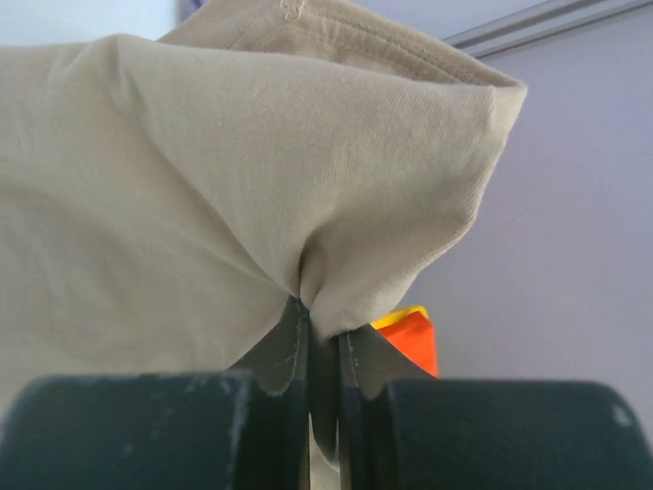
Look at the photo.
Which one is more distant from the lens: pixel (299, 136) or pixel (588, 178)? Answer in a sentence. I'd go with pixel (588, 178).
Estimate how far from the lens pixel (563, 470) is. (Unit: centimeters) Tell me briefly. About 2.8 cm from the camera.
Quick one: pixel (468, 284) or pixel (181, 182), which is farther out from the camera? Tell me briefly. Probably pixel (468, 284).
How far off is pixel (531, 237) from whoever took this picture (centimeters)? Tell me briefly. 44.4 cm from the camera.
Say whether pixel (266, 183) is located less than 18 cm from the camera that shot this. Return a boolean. true
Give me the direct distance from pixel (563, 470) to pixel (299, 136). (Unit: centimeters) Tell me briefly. Best guess: 8.5 cm.
